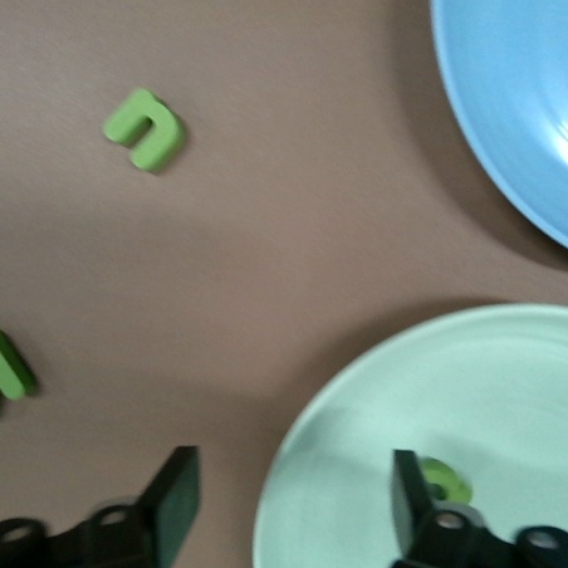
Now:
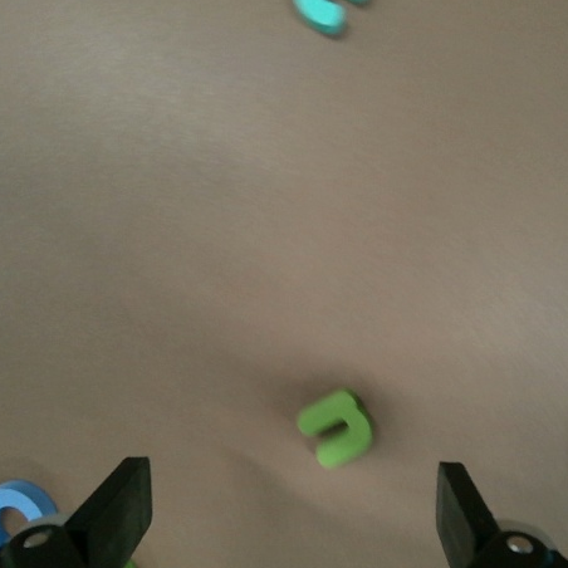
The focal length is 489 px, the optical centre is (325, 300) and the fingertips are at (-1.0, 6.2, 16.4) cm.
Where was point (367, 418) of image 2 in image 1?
[172, 114]
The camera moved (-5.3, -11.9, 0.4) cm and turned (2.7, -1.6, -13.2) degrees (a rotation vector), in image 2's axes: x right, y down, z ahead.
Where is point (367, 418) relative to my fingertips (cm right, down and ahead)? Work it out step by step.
Same point in image 1: (172, 114)
Lens distortion: small
Without the rotation = (172, 114) rotated by (-2.7, 1.6, 13.2) degrees = (232, 113)
Parallax in y = 113 - 418 = -305 px
Pixels from centre = 113 - 300 = -187 px
Depth = (focal length × move down - pixels from centre × move ahead) / parallax = (489 × (-11.9) - (-187) × 0.4) / (-305) = (-5819.1 - (-74.8)) / (-305) = -5744.3 / (-305) = 18.8 cm
Right of the camera = (x - centre x) × depth / focal length = (367 - 325) × 18.8 / 489 = 1.6 cm
Down from the camera = (y - centre y) × depth / focal length = (418 - 300) × 18.8 / 489 = 4.5 cm
From the fingertips = (right, down, depth) - fingertips = (1.6, 4.5, 18.8) - (-1.0, 6.2, 16.4) = (2.6, -1.7, 2.4) cm
Would the fingertips close on that exact spot? no
